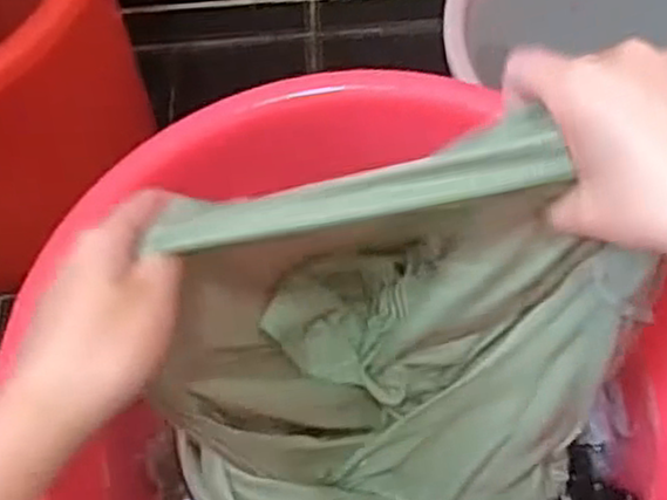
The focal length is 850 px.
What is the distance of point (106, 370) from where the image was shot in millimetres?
309

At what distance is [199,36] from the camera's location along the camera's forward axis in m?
0.977

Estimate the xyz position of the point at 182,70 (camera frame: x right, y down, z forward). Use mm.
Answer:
(-164, -195, 989)

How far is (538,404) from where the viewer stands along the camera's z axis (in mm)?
438

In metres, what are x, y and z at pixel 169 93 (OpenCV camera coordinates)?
(-0.179, -0.171, 0.991)

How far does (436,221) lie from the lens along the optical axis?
0.405 meters

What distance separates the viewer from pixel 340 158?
0.486m

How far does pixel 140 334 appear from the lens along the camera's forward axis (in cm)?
32.1

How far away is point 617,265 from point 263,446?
0.648ft

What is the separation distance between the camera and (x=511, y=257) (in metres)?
0.387

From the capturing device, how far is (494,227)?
1.263 feet

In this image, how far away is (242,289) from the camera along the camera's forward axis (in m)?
0.424

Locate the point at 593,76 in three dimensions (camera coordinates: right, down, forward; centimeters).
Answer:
(9.6, -6.3, 31.3)
